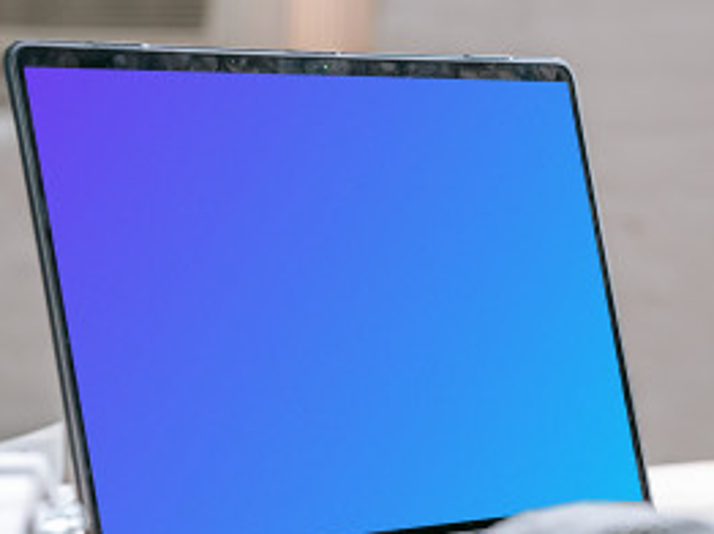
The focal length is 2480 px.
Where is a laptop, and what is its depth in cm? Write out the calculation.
Position in the image: (317, 314)
Opposite edges: (12, 102), (639, 499)
Apparent span = √((639 − 12)² + (499 − 102)²) = 742 px
True span ≈ 35.8 cm
Distance = focal length × true span ÷ apparent span = 2480 × 35.8 ÷ 742 = 119.7 cm
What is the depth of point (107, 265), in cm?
114.0
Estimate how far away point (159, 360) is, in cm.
114.7
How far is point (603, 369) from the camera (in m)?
1.294
